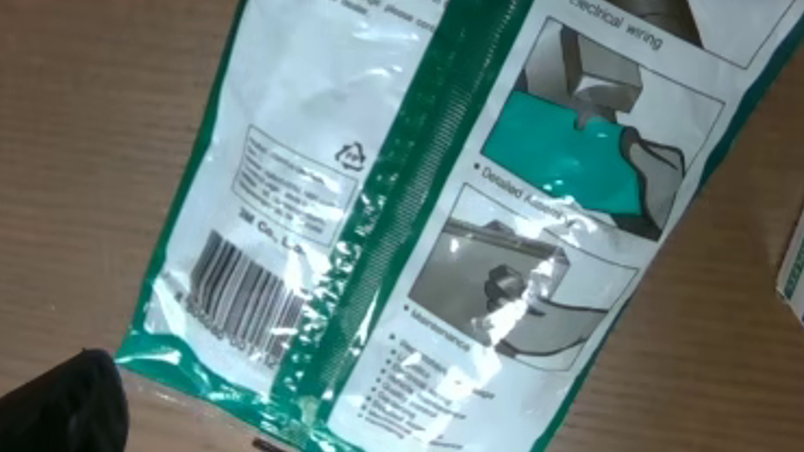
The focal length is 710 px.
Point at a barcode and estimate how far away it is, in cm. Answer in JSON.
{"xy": [244, 303], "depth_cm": 21.0}
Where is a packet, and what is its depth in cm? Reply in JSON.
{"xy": [481, 103], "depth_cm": 17.8}
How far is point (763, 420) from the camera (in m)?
0.21
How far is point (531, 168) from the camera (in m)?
0.18
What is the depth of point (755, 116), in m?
0.19
